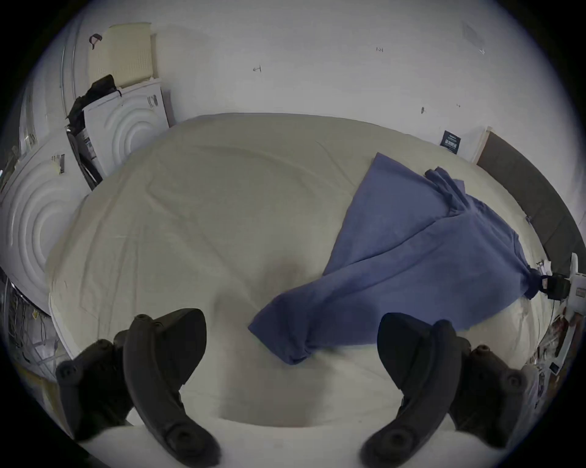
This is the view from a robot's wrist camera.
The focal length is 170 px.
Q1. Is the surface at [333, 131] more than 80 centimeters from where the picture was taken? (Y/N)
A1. N.

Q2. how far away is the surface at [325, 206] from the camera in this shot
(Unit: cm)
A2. The distance from the camera to the surface at [325, 206] is 25.3 centimeters.

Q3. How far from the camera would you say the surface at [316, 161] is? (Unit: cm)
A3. The surface at [316, 161] lies at roughly 34.7 centimeters from the camera.

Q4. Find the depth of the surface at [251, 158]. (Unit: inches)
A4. The distance from the camera to the surface at [251, 158] is 13.9 inches.

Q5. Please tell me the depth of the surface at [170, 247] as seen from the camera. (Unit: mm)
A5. Looking through the camera, the surface at [170, 247] is about 196 millimeters away.

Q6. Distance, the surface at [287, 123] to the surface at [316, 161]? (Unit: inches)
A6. The distance of the surface at [287, 123] from the surface at [316, 161] is about 14.4 inches.

